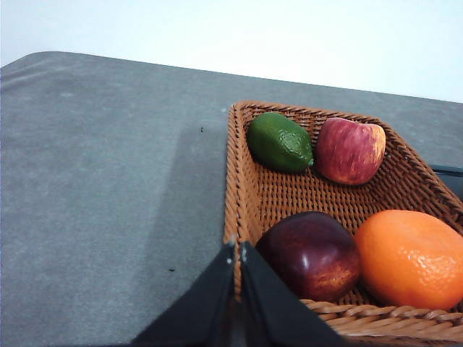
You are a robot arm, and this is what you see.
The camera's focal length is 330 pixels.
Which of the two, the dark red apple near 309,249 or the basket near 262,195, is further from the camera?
basket

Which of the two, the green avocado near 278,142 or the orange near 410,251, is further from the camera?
green avocado

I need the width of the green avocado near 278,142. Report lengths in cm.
5.7

